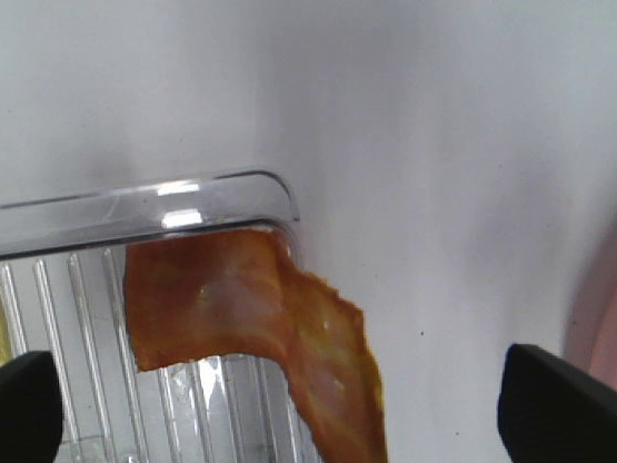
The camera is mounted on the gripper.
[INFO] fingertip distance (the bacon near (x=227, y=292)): 6.4 centimetres.
